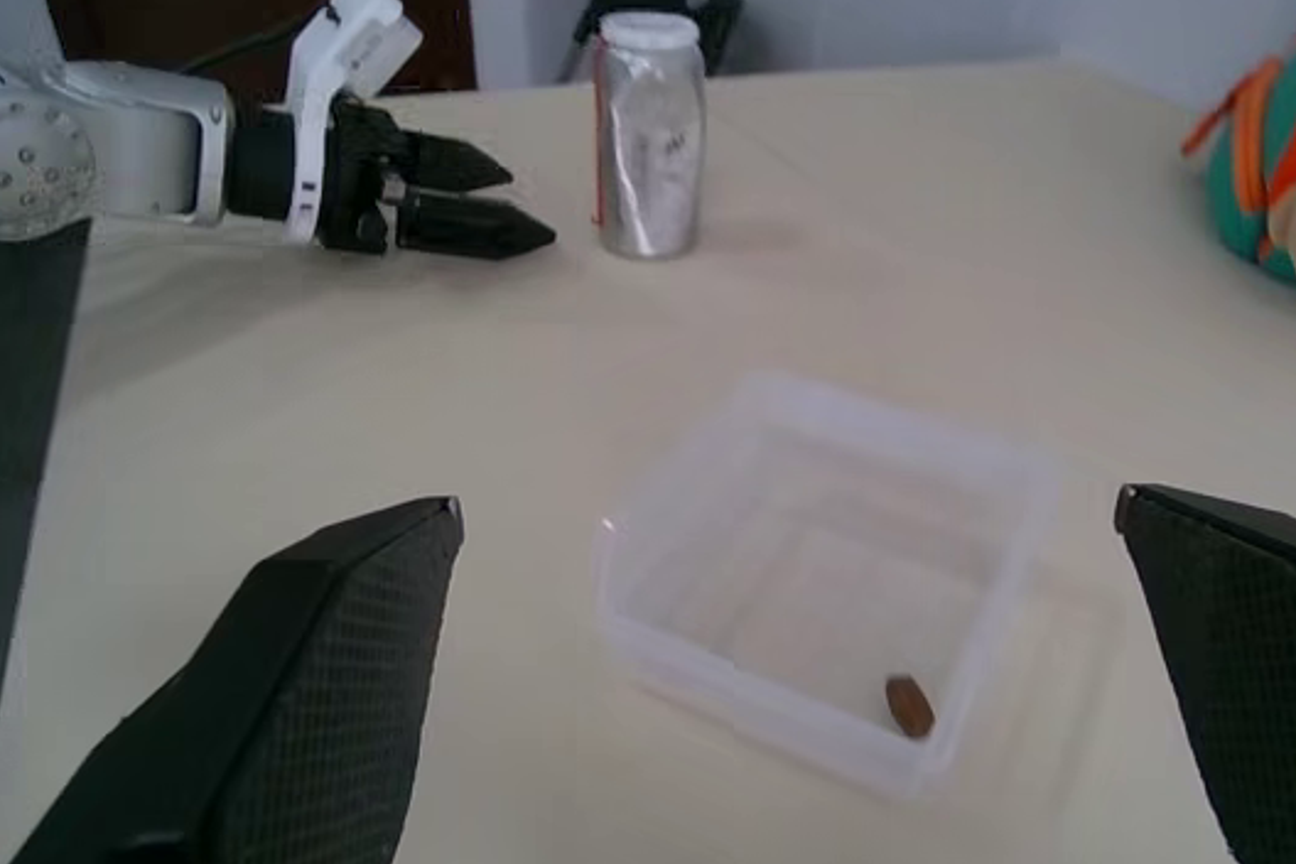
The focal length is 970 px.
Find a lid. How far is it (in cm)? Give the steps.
Pixel: (627, 30)
Edges: (602, 31), (698, 31)
Size in the image = 698 - 602 = 96 px
Real size: about 4.4 cm
Depth = focal length * real size / size in the image = 970 * 4.4 / 96 = 44.5 cm
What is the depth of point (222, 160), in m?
0.383
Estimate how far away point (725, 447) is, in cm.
34.6
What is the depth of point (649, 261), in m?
0.483
